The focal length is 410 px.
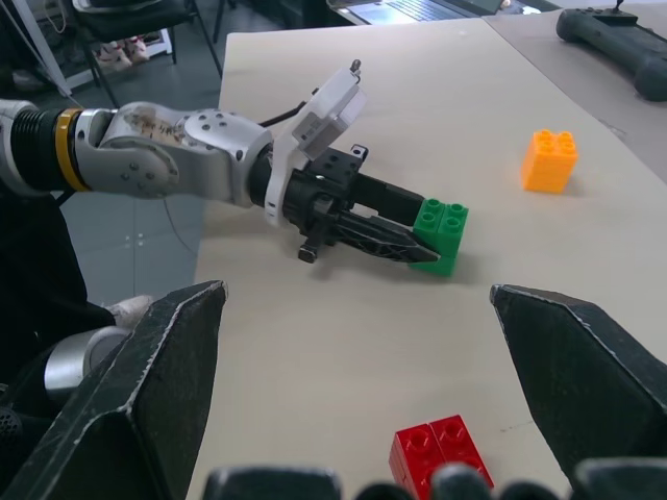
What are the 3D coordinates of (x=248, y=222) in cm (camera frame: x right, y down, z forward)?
(-6.3, -2.2, 32.7)

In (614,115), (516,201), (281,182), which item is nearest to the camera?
(281,182)

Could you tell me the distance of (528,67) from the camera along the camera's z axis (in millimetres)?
516

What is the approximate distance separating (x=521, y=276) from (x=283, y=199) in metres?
0.170

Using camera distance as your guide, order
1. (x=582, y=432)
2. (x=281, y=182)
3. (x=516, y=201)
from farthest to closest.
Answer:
1. (x=516, y=201)
2. (x=281, y=182)
3. (x=582, y=432)

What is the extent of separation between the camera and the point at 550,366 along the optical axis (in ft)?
0.259

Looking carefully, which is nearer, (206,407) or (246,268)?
(206,407)

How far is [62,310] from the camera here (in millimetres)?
862

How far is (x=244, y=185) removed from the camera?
284mm

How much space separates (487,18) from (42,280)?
934 mm

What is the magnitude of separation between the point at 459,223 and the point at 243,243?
0.156 meters

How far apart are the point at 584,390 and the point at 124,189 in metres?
0.300

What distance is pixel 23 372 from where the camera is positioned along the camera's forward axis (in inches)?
13.83

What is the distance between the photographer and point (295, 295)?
0.277 metres

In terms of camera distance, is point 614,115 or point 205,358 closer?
point 205,358

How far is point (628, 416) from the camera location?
0.061m

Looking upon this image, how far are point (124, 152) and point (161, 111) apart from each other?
4.0cm

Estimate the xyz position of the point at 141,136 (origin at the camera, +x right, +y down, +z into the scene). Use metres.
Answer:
(-0.124, -0.076, 0.272)

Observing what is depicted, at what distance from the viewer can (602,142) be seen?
1.288 ft

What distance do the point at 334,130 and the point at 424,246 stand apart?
3.58 inches

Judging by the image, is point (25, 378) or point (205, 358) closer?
point (205, 358)

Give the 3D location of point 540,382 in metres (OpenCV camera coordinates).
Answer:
(0.043, 0.027, 0.083)

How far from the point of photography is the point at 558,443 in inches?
3.05
